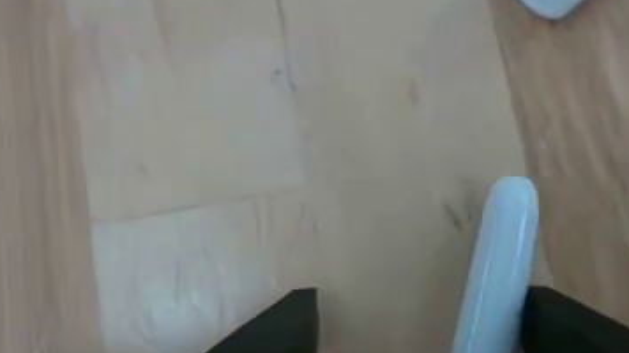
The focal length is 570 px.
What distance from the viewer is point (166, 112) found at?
120mm

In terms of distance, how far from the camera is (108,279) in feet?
0.373

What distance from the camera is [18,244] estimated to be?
0.117 metres

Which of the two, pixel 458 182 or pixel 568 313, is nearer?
pixel 568 313

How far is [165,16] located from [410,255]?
70 millimetres

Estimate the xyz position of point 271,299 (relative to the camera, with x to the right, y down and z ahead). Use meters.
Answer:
(-0.008, 0.024, 0.110)

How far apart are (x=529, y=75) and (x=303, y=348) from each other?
7.1 cm

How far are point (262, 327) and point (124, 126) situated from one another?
2.19 inches

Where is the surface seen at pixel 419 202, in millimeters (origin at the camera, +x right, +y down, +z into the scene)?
(21, 5, 111)

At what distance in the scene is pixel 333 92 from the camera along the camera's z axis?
11.7 centimetres

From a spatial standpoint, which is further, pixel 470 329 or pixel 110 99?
pixel 110 99

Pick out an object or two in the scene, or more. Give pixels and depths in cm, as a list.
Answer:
- pink-and-white marker [485,334]: 9.8 cm

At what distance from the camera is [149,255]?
0.374 ft

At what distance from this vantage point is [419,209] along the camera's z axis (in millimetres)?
111

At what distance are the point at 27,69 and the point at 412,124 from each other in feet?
0.259

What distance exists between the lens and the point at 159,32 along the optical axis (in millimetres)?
123

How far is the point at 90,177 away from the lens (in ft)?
0.388
